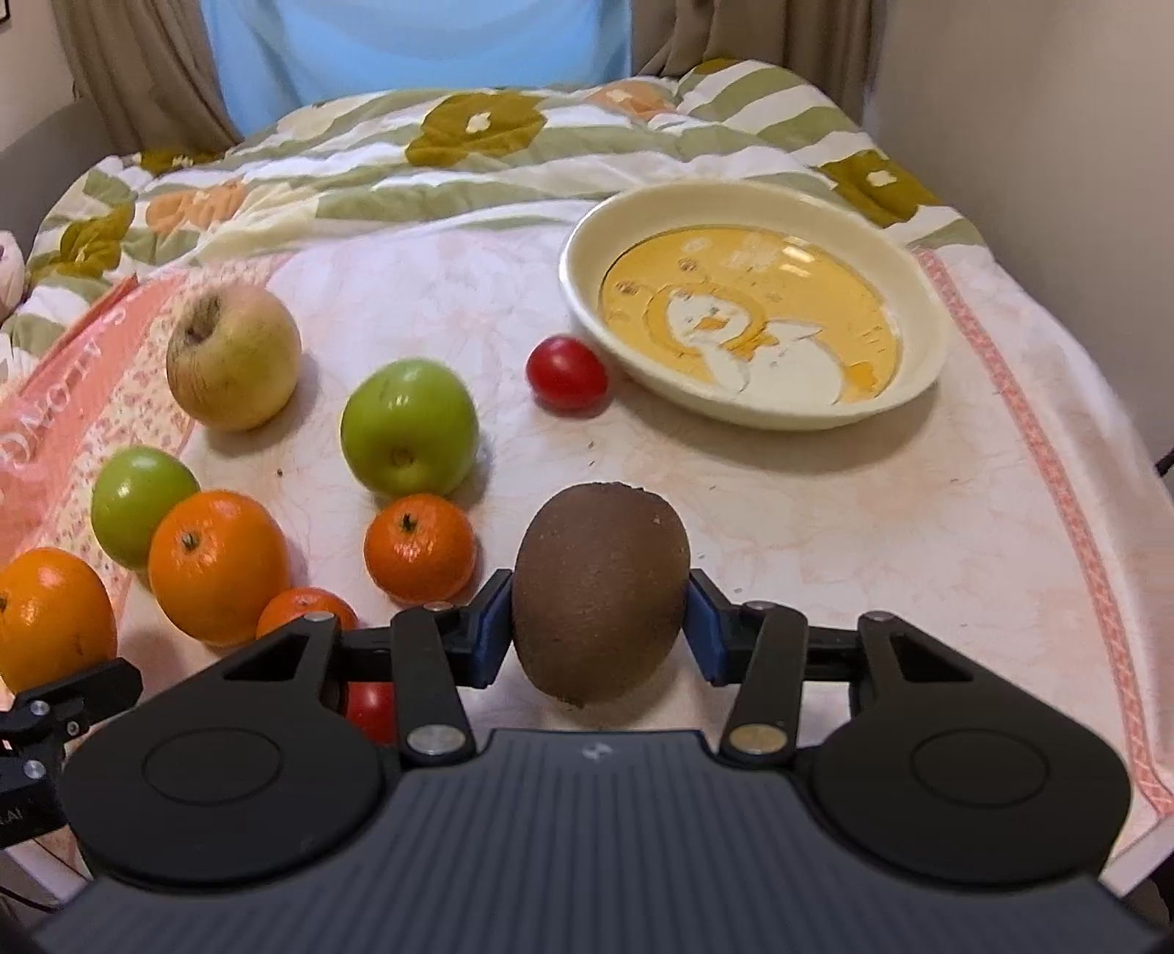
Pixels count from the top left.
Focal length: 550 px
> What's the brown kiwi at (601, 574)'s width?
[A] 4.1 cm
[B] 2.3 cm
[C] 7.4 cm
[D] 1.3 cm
A
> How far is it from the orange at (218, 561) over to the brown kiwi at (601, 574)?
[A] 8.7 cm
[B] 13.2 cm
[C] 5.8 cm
B
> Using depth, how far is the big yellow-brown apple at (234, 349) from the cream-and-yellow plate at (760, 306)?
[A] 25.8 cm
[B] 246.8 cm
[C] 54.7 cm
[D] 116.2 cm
A
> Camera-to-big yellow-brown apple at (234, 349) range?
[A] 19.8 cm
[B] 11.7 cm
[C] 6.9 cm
A
